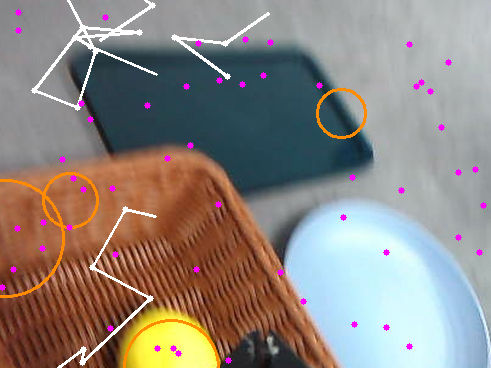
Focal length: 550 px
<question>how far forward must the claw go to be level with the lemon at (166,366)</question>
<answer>0.137 m</answer>
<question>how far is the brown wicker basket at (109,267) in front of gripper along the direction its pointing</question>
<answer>0.220 m</answer>
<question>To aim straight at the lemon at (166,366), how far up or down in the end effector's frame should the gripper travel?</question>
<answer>down 0.095 m</answer>
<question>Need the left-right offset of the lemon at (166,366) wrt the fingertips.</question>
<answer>left 0.051 m</answer>
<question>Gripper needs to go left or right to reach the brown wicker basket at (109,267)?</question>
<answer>left</answer>
